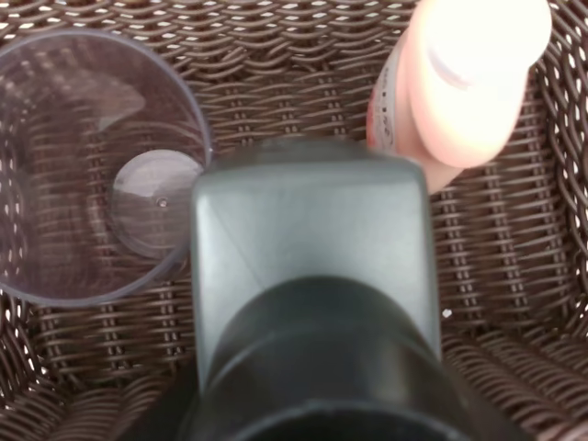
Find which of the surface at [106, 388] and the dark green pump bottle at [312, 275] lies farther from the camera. The surface at [106, 388] sits farther back.
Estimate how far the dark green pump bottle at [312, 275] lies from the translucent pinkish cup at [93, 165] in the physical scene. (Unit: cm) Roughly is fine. I get 17 centimetres.
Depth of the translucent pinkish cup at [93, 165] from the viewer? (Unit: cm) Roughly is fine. 24 centimetres or so.
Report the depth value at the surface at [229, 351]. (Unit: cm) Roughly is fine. I'd estimate 8 centimetres.
